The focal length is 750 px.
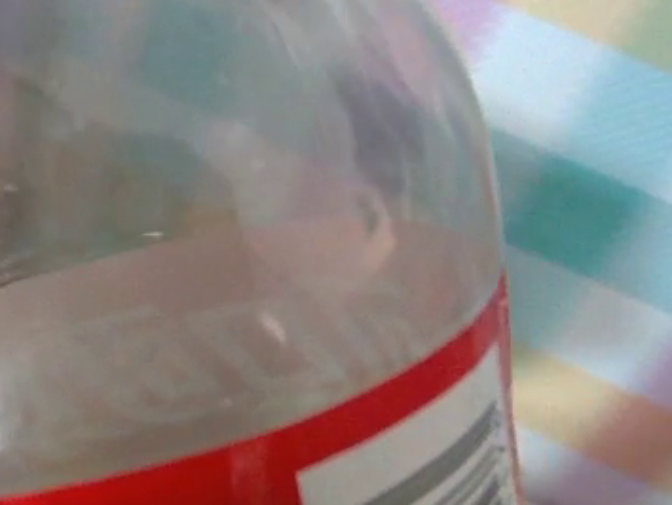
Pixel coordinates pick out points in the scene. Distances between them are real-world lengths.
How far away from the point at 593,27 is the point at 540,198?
138 mm

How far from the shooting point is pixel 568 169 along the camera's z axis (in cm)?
61.3

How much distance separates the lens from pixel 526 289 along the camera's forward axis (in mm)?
673

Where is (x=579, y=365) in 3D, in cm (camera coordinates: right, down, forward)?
(21.8, 10.2, 70.3)

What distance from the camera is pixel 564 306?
675 millimetres

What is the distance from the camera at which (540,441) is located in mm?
755

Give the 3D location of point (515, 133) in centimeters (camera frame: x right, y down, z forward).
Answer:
(13.8, -9.3, 60.5)

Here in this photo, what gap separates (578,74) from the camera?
575mm

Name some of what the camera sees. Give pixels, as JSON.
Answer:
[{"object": "clear bottle", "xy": [122, 278]}]

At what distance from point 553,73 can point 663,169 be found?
0.114 metres

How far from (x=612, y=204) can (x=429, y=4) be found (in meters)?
0.215

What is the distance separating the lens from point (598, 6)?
54.8cm

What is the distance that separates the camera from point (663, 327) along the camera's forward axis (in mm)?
668

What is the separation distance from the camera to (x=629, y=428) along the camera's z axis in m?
0.726
